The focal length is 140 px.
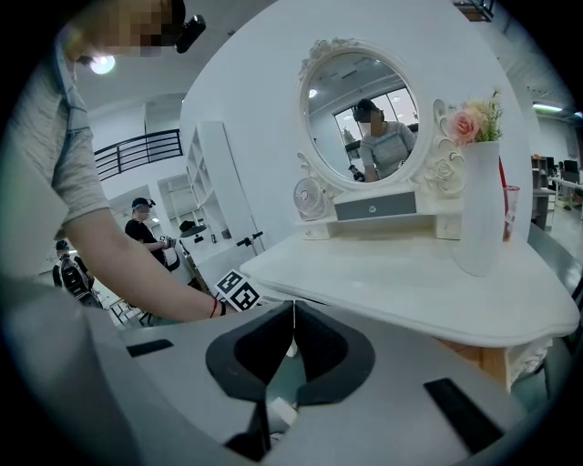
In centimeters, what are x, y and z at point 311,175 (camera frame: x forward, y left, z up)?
(62.6, -8.5, 27.8)

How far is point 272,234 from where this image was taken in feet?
3.643

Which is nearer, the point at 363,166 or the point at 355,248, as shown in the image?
the point at 355,248

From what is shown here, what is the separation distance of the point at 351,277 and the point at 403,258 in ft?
0.484

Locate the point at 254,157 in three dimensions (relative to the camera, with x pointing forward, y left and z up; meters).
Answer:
(0.915, 0.284, 0.553)

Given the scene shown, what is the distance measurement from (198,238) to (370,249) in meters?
2.503

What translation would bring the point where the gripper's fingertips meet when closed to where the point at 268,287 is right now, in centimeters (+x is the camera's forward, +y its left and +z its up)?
(31.2, 7.3, -11.9)

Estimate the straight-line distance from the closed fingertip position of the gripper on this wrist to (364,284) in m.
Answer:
0.243

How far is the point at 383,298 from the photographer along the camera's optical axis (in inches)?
8.67

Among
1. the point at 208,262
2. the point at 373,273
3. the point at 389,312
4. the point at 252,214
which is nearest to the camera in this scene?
the point at 389,312

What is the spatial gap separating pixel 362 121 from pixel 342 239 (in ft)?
1.624

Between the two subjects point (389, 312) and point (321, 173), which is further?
point (321, 173)

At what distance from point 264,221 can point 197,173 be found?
0.990 m

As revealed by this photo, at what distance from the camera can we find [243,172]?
1077 millimetres

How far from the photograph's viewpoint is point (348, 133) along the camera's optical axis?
0.488 meters

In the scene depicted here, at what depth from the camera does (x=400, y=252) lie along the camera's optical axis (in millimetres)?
325

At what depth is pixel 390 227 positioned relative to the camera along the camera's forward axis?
457mm

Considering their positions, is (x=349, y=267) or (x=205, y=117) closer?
(x=349, y=267)

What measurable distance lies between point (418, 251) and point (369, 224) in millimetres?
235

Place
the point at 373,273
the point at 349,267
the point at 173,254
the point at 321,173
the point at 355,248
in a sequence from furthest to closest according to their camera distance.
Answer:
the point at 173,254
the point at 321,173
the point at 355,248
the point at 349,267
the point at 373,273

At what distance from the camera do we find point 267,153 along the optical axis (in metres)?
0.817

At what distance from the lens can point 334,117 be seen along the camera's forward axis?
0.486m

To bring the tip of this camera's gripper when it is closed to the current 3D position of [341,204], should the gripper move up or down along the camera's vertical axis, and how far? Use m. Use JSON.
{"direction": "up", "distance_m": 0.147}

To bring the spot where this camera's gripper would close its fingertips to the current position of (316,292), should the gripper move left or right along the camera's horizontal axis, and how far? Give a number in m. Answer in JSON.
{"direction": "right", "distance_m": 0.061}

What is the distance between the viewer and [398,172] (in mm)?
396

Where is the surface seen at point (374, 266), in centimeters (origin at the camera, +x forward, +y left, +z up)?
(31.8, -20.8, -8.4)

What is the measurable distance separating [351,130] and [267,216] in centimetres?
80.5
